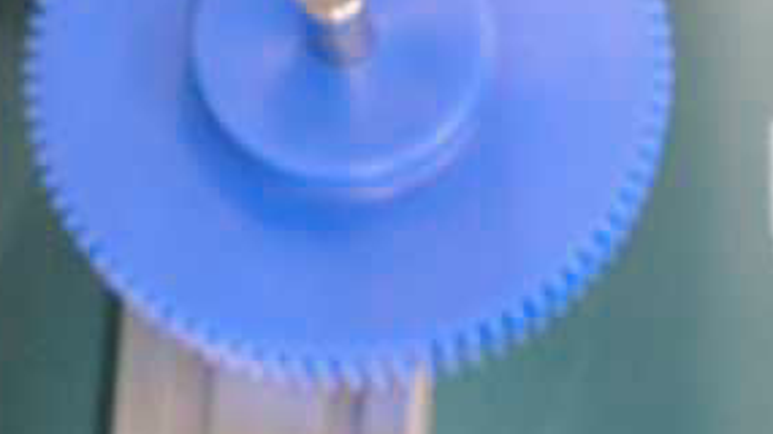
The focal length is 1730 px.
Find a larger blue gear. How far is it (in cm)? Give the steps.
Position in the image: (370, 223)
Opposite edges: (28, 90), (671, 90)
Size in pixels = 671 - 28 = 643 px
Real size ~ 11.9 cm
Distance = focal length * real size / size in pixels = 1730 * 11.9 / 643 = 32.0 cm
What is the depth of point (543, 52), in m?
0.319
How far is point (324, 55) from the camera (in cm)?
30.5
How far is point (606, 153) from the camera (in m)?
0.315
